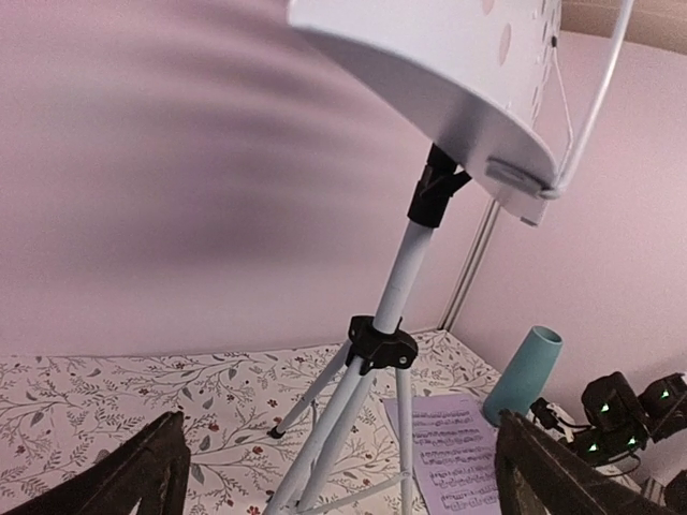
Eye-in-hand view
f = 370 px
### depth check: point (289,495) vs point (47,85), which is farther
point (47,85)

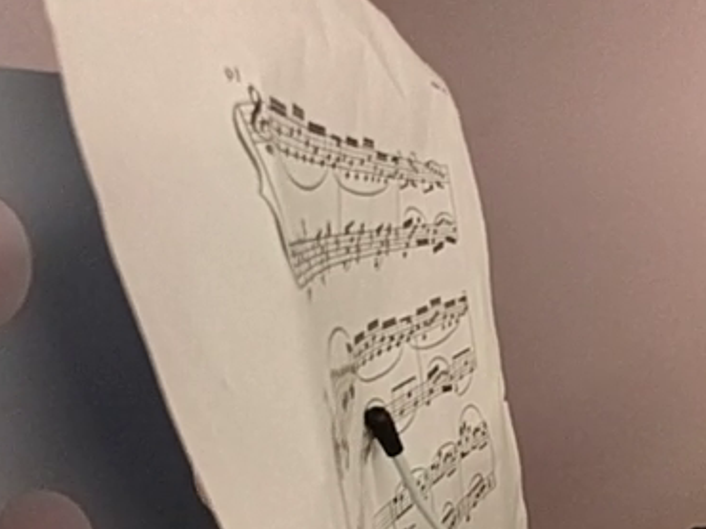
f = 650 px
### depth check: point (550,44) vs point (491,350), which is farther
point (550,44)

